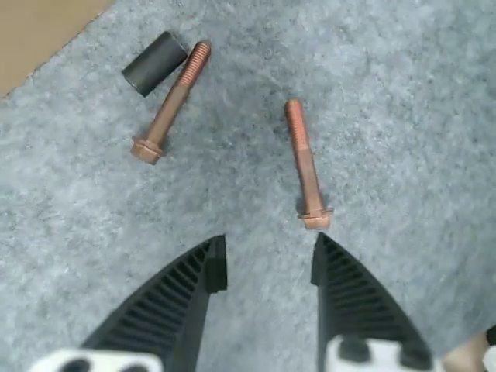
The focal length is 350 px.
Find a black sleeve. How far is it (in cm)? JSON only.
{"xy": [154, 63], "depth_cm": 18.8}
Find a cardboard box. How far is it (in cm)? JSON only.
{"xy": [38, 24], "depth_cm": 17.4}
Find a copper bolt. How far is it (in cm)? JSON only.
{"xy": [303, 163], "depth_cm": 20.1}
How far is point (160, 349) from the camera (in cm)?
8.0
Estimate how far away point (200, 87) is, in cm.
20.5
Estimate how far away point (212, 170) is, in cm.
20.6
